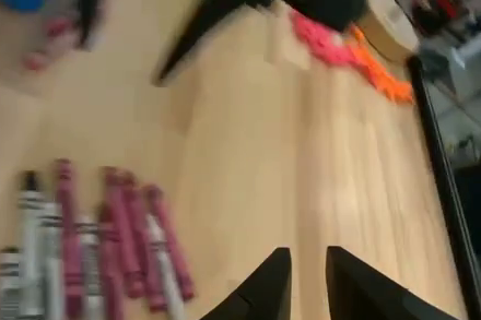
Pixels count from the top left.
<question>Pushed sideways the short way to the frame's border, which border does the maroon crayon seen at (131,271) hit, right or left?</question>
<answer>Left</answer>
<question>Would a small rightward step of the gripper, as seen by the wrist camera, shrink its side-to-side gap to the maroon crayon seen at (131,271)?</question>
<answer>No</answer>
